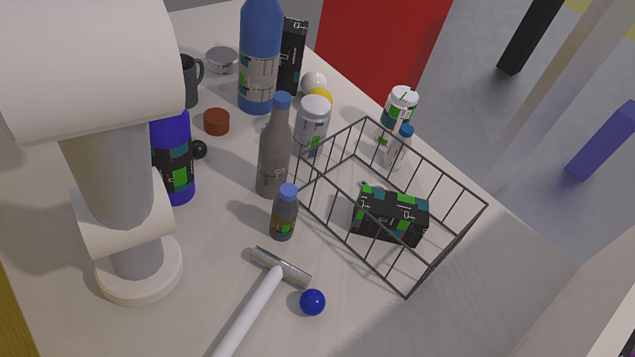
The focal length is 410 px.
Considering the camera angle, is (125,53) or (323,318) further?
(323,318)

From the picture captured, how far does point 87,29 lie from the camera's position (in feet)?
0.804

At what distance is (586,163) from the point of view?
230.7 cm

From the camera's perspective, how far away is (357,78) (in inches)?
92.60

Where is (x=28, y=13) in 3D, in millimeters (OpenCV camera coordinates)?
(-166, -95, 235)

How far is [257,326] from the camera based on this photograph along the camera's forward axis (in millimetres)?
638

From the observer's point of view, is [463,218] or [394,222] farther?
[463,218]

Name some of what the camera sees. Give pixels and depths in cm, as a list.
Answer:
- bottle (284, 212): 68.3 cm
- cylinder (216, 121): 87.5 cm
- ball (312, 302): 63.6 cm
- hammer (260, 296): 64.4 cm

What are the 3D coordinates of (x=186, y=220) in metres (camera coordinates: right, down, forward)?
(-0.238, 0.076, 0.743)

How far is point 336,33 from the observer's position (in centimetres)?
233.3

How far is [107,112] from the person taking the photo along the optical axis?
269 millimetres

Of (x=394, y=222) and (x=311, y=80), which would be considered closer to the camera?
(x=394, y=222)

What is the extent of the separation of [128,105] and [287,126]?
43.0 cm

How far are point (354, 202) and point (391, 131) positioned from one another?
0.308 m

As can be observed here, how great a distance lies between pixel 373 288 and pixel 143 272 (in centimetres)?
37.7

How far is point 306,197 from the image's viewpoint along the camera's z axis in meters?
0.827

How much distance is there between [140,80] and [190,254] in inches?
19.13

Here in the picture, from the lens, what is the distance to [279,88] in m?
1.026
